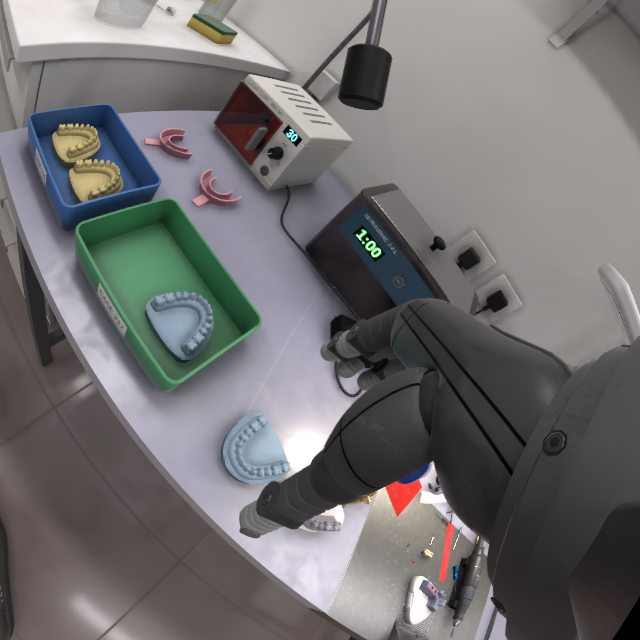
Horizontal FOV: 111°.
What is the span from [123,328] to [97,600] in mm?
960

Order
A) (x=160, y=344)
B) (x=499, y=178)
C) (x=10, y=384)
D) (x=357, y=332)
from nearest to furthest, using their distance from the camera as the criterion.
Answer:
(x=357, y=332) → (x=160, y=344) → (x=499, y=178) → (x=10, y=384)

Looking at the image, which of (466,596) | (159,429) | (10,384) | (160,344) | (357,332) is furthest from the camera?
(10,384)

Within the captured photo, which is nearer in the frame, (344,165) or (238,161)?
(238,161)

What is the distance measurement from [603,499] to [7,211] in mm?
935

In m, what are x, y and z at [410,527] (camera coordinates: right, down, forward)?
(0.122, 0.280, 0.376)

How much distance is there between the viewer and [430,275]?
42.3 cm

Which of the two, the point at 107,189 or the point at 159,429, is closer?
the point at 159,429

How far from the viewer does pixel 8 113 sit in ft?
1.005

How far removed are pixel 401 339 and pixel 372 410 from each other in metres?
0.030

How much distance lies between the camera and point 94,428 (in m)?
0.809

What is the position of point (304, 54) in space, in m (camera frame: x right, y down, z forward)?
(-0.036, -0.625, 0.606)

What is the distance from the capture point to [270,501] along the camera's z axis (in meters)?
0.099

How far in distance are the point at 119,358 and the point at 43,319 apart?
1.909ft

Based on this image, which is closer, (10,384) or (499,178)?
(499,178)

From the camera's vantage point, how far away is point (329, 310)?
47.5 cm

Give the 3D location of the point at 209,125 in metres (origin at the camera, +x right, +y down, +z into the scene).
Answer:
(-0.199, -0.350, 0.504)

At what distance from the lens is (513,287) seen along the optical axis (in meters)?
0.621

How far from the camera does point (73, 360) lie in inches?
33.47

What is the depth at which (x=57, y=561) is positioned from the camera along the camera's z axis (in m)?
0.535

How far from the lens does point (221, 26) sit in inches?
18.44

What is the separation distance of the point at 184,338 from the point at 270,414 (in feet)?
0.390

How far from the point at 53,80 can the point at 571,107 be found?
865 millimetres
